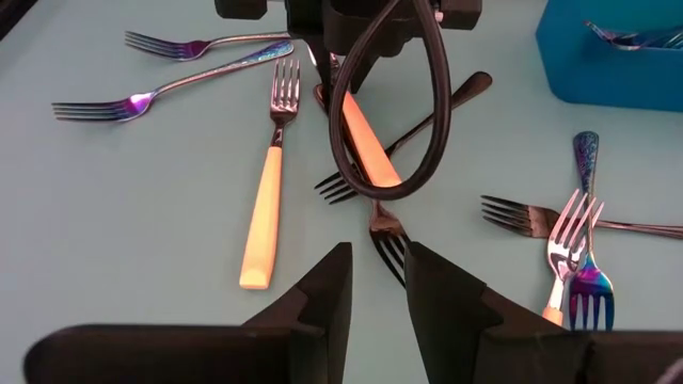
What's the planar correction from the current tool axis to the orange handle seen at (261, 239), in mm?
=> 66 mm to the left, 52 mm down
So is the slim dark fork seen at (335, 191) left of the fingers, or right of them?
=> left
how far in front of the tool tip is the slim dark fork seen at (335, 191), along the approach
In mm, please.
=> 153 mm
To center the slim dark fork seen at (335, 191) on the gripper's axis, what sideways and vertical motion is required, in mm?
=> 18 mm to the left, 32 mm down
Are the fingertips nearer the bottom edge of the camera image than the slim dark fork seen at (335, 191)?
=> yes
